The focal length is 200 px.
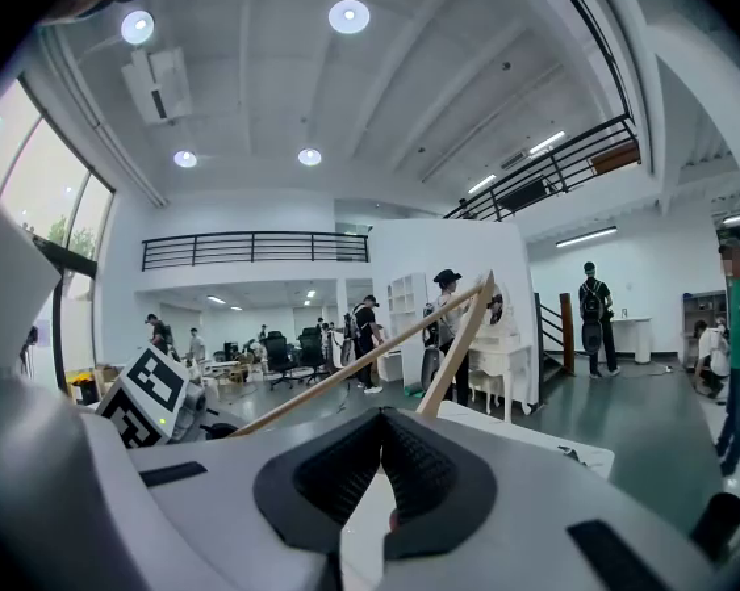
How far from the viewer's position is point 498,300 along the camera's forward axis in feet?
6.395

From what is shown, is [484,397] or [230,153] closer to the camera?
[484,397]

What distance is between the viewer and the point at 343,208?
18.442 feet

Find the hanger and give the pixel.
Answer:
(358,363)

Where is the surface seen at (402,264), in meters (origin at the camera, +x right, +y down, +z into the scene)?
(0.591, -0.564, 3.533)

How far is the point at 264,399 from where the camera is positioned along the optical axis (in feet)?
8.897

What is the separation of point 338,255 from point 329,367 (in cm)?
265.1

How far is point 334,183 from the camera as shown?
16.339 feet

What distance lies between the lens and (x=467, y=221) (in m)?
2.336

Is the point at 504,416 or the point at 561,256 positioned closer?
the point at 504,416

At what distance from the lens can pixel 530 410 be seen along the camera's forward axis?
148.7 centimetres

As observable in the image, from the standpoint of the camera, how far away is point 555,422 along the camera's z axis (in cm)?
120.6

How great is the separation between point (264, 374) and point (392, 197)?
5.678 metres

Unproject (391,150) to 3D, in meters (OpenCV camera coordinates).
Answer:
(0.518, -4.034, 4.821)

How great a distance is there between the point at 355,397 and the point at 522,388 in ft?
7.249

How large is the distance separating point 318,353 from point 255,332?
363.0cm

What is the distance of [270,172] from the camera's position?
4477 millimetres

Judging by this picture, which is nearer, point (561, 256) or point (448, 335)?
point (448, 335)
